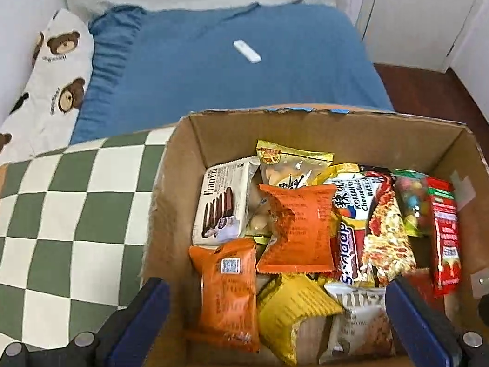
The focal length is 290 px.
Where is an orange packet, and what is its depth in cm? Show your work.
Location: (298, 247)
Edge pixels: (295, 272), (297, 188)
Span in the image = √((297 - 295)² + (272 - 188)²) = 84 px
True span ≈ 8.1 cm
Distance from the camera = focal length · true span / span in the image = 290 · 8.1 / 84 = 28.0 cm
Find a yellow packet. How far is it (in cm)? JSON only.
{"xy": [291, 299], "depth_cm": 24.4}
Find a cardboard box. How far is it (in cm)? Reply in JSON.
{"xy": [443, 150], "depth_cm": 31.7}
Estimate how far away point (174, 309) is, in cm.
23.3
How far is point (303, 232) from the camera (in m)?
0.256
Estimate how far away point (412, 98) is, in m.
1.639
